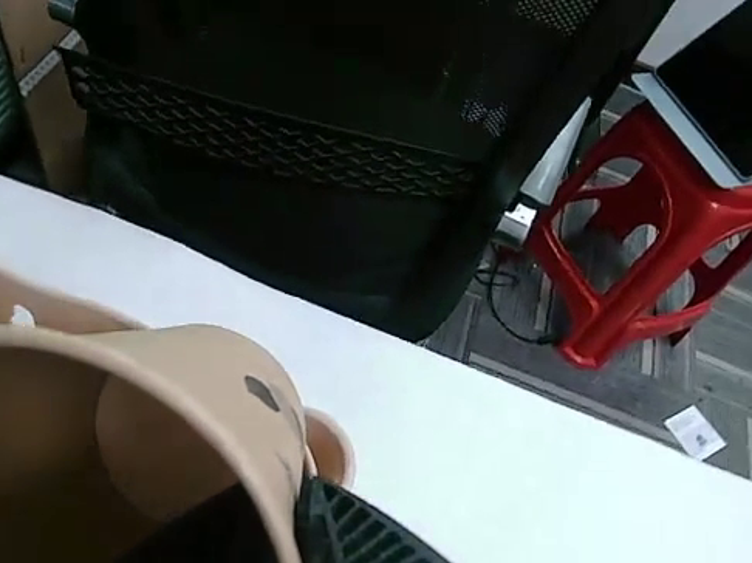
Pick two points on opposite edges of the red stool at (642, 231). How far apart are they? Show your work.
Physical span ≈ 35.3 cm
Edge pixels: (575, 172), (715, 296)
Span in the image = √((715 − 575)² + (296 − 172)²) = 187 px
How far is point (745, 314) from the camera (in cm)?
146.7
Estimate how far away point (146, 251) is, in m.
0.403
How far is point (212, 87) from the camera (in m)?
0.607
